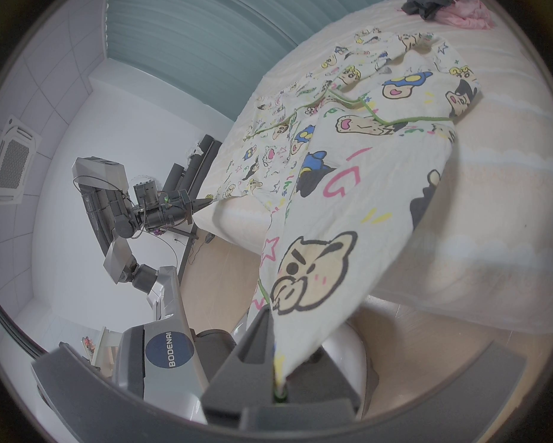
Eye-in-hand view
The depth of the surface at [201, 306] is 135 cm.
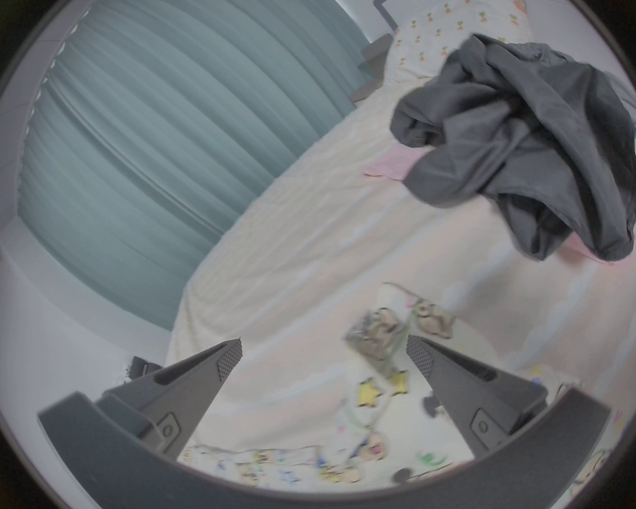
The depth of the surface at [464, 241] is 15 cm.
